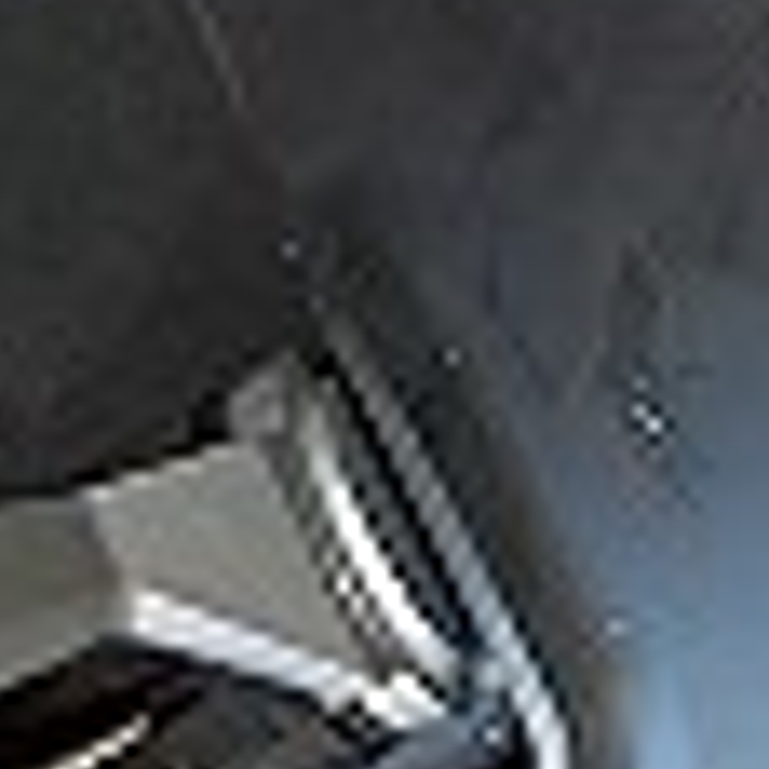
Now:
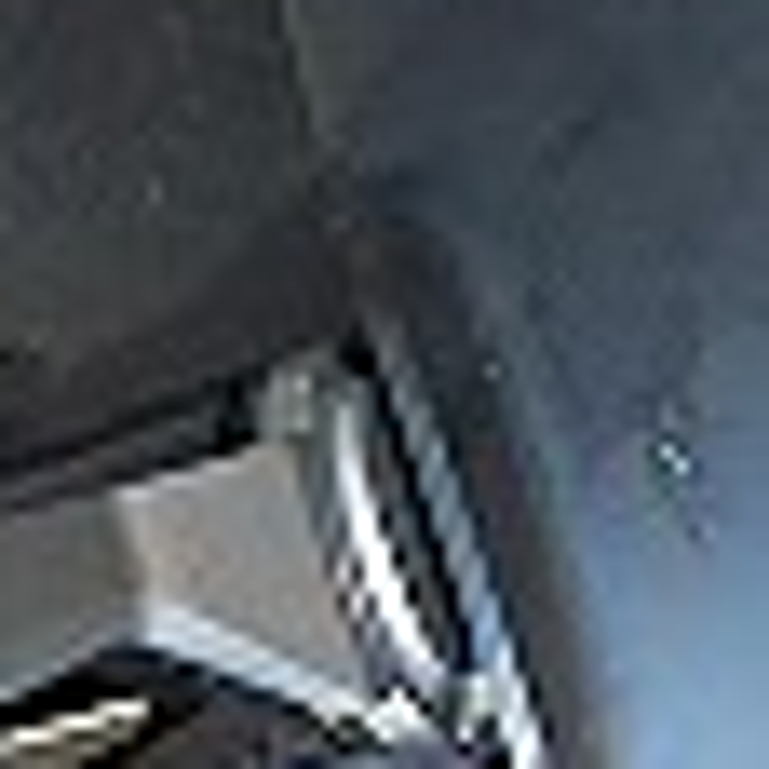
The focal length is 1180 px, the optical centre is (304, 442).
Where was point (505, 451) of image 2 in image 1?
[477, 432]
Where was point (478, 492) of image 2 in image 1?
[456, 475]
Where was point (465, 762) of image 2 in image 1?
[491, 761]
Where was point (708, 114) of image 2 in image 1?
[625, 85]
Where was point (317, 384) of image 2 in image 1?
[285, 384]
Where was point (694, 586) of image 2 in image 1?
[684, 539]
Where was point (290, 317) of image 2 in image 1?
[254, 338]
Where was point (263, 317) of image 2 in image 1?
[229, 344]
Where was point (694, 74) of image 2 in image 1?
[606, 49]
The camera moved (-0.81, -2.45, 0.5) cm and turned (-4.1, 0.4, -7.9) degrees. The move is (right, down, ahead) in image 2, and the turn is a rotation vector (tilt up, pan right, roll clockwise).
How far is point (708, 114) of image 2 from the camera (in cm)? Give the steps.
In image 1: (625, 85)
Lens distortion: small
Corrected for the turn = (625, 85) rotated by (4.1, -0.4, 7.9) degrees = (676, 40)
Shift in y = 40 − 114 = -74 px
Pixels from centre = 40 − 442 = -402 px
Depth = (focal length × move down − pixels from centre × move ahead) / shift = (1180 × (-2.45) − (-402) × 0.5) / (-74) = (-2891 − (-201)) / (-74) = -2690 / (-74) = 36.4 cm
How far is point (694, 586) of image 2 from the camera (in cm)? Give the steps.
In image 1: (684, 539)
Lens distortion: small
Corrected for the turn = (684, 539) rotated by (4.1, -0.4, 7.9) degrees = (662, 505)
Shift in y = 505 − 586 = -81 px
Pixels from centre = 505 − 442 = 63 px
Depth = (focal length × move down − pixels from centre × move ahead) / shift = (1180 × (-2.45) − 63 × 0.5) / (-81) = (-2891 − 31.5) / (-81) = -2922.5 / (-81) = 36.1 cm
